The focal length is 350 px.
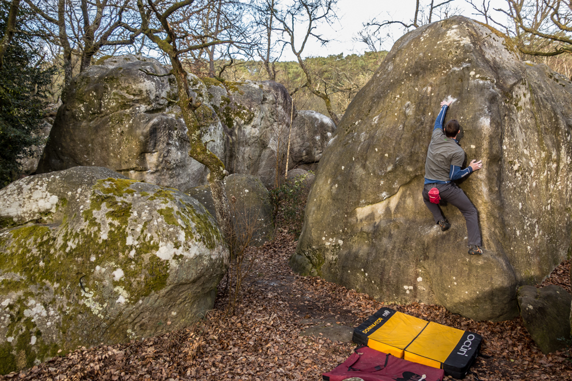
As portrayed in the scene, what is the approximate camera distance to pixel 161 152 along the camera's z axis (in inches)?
428

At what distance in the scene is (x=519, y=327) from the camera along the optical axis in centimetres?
505

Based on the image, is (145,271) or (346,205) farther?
(346,205)

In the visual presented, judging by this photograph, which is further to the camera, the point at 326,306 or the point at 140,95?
the point at 140,95

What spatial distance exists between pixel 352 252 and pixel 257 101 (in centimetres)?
908

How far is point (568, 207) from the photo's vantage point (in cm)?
635

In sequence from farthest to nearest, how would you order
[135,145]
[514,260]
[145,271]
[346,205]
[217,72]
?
[217,72], [135,145], [346,205], [514,260], [145,271]

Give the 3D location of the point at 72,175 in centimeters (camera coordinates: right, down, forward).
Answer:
(-303, -22, 498)

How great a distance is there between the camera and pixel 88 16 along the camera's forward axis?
1270 centimetres

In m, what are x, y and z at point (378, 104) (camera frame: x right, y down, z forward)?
(1.91, -1.79, 7.27)

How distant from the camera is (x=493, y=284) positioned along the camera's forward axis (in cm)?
523

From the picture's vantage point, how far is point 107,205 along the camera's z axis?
186 inches

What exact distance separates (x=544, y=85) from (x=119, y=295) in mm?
8087

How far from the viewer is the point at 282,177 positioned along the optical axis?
44.7 feet

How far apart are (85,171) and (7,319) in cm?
207

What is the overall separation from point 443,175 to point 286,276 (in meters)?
4.01

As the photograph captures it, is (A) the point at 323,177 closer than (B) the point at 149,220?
No

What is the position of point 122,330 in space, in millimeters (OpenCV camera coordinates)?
(-2068, 1775, 4441)

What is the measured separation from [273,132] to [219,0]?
22.1 ft

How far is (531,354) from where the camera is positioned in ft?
14.9

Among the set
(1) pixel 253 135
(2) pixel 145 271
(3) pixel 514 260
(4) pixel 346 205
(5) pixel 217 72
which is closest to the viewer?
(2) pixel 145 271

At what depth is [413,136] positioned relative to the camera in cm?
649

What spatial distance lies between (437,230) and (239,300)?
3.59 m
